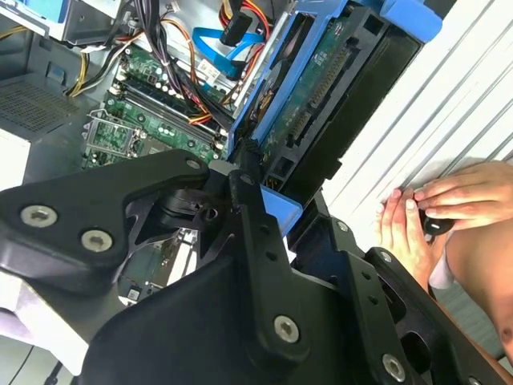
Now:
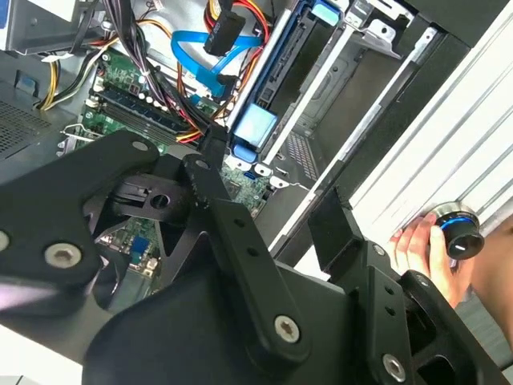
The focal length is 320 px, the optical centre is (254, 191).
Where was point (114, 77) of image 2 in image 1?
[134, 68]
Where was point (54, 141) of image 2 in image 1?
[81, 123]
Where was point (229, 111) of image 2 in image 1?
[234, 99]
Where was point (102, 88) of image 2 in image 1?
[124, 78]
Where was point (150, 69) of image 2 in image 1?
[169, 60]
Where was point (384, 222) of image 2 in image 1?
[369, 203]
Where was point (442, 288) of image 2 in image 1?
[419, 260]
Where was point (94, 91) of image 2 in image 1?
[117, 79]
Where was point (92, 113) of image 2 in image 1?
[114, 100]
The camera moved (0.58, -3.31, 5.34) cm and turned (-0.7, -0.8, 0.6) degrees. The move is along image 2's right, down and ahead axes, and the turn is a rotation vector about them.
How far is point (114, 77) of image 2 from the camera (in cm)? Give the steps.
In image 1: (134, 68)
Lens distortion: small
With the camera's turn undone = (134, 68) rotated by (0.7, 0.8, -0.6) degrees = (137, 65)
Parallax in x = 137 − 114 = 23 px
Pixels from centre = 137 − 254 = -117 px
Depth = (focal length × move right − pixels from centre × move ahead) / parallax = (320 × 0.58 − (-117) × 5.34) / 23 = (185.6 − (-624.78)) / 23 = 810.38 / 23 = 35.2 cm
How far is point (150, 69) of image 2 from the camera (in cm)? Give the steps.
In image 1: (169, 60)
Lens distortion: small
With the camera's turn undone = (169, 60) rotated by (0.7, 0.8, -0.6) degrees = (172, 57)
Parallax in x = 172 − 150 = 22 px
Pixels from centre = 172 − 254 = -82 px
Depth = (focal length × move right − pixels from centre × move ahead) / parallax = (320 × 0.58 − (-82) × 5.34) / 22 = (185.6 − (-437.88)) / 22 = 623.48 / 22 = 28.3 cm
